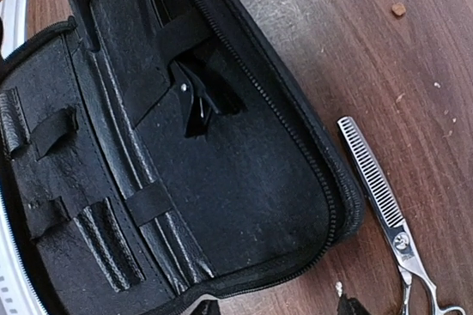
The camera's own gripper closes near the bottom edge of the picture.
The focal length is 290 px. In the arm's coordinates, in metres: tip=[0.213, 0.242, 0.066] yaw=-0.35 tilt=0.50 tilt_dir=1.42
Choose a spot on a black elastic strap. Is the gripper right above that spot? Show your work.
Black elastic strap: at (148, 202)
Where the gripper would land: (289, 268)
Error right in the picture ≈ -0.077 m
Error up in the picture ≈ 0.035 m
Picture right, in the arm's axes = (cos(yaw), sin(yaw)) = (cos(-0.35), sin(-0.35)) = (0.939, -0.343)
Picture up, in the arm's axes = (-sin(yaw), cos(yaw)) = (0.343, 0.939)
Move = error right * picture right + error up * picture up = -0.077 * (0.939, -0.343) + 0.035 * (0.343, 0.939) = (-0.060, 0.059) m
Goal = tip + move = (0.213, 0.242) + (-0.060, 0.059) = (0.153, 0.301) m
Distance to move = sqrt((-0.060)^2 + 0.059^2) = 0.084 m
Lined up (within 0.02 m)? 0.084 >= 0.02, so no
